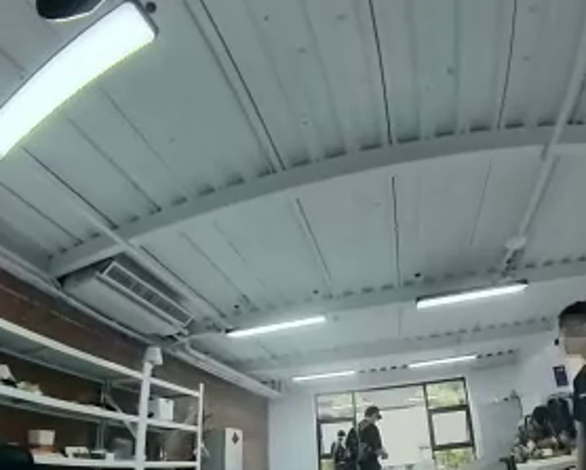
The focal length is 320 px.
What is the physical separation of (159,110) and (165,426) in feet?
9.70

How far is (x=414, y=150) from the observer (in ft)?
6.84

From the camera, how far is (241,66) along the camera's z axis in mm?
1796

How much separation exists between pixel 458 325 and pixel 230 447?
157.88 inches

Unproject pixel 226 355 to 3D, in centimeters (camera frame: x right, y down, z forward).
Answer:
(-122.3, 211.4, 539.2)

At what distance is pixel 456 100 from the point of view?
1908mm

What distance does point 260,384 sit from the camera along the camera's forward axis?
208.32 inches

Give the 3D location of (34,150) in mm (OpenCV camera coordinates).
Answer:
(-1815, -723, 2024)

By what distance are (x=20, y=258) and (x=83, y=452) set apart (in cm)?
186.1

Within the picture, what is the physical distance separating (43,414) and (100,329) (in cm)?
118.8

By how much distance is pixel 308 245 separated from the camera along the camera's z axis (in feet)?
10.04

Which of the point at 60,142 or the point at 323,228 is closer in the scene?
the point at 60,142

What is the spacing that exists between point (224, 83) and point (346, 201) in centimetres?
126.2

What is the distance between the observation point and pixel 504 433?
13.878 feet

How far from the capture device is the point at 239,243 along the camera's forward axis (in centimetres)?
301.3

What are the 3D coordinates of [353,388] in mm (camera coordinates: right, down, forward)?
(1110, 2725, 5215)

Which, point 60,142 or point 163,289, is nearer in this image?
point 60,142

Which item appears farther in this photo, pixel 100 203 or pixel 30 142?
pixel 100 203

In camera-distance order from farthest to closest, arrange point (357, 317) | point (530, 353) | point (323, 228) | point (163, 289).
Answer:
point (530, 353) > point (357, 317) > point (163, 289) > point (323, 228)

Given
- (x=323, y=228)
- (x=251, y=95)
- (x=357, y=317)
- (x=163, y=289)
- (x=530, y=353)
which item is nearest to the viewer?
(x=251, y=95)

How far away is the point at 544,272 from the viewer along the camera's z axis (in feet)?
10.44

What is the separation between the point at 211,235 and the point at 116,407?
2086 millimetres

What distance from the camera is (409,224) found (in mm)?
2817
